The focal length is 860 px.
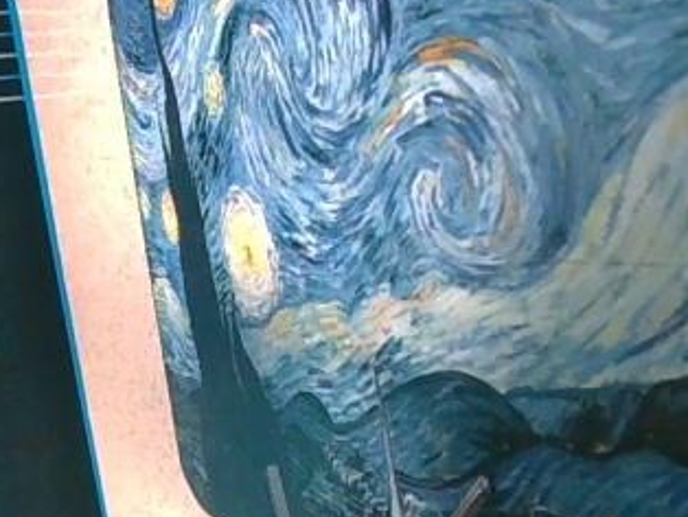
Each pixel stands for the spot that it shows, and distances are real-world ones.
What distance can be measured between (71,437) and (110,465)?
0.13 metres

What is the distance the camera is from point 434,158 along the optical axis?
0.317 feet

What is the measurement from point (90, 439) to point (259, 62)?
2.188ft

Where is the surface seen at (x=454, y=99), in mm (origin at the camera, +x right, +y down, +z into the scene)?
(12, -17, 92)

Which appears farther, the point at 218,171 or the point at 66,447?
the point at 66,447

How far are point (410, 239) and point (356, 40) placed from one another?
0.03m

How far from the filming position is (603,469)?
0.09 meters

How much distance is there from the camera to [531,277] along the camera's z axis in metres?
0.09

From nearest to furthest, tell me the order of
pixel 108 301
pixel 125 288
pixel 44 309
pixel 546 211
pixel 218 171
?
1. pixel 546 211
2. pixel 218 171
3. pixel 125 288
4. pixel 108 301
5. pixel 44 309

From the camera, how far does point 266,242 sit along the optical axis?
0.14 m

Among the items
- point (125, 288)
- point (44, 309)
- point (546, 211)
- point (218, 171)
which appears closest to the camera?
point (546, 211)

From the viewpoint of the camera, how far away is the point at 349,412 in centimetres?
12.6

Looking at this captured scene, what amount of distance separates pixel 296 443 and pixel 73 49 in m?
0.44

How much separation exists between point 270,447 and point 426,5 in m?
0.09

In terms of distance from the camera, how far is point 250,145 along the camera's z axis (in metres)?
0.14

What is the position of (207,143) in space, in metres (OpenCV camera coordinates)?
(-0.025, -0.021, 0.155)

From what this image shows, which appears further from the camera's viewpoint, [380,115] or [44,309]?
[44,309]

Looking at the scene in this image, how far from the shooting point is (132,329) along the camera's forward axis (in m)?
0.51

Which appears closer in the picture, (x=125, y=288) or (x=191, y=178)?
(x=191, y=178)

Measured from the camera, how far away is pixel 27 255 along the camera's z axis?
2.393ft

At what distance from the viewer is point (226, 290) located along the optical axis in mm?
158

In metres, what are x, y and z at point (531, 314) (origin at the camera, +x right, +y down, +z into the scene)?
(0.019, 0.006, 0.089)
